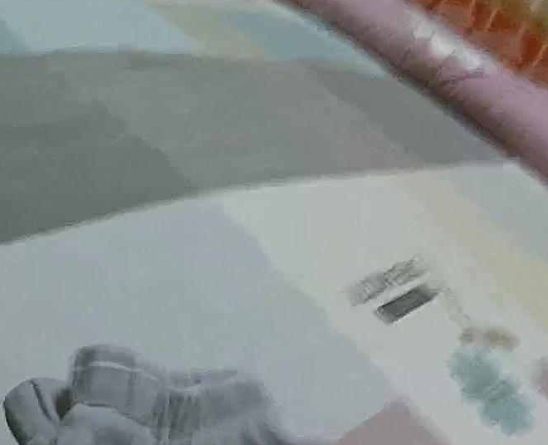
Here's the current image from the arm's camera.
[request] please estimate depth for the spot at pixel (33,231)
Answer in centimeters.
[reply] 30.4 cm
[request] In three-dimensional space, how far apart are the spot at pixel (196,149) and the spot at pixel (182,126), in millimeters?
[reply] 34 mm
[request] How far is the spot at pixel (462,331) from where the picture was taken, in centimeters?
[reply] 42.0 cm
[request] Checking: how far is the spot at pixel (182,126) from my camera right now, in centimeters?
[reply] 48.3 cm
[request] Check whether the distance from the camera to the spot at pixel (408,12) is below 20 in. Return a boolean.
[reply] False
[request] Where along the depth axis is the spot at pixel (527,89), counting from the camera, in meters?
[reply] 1.007 m
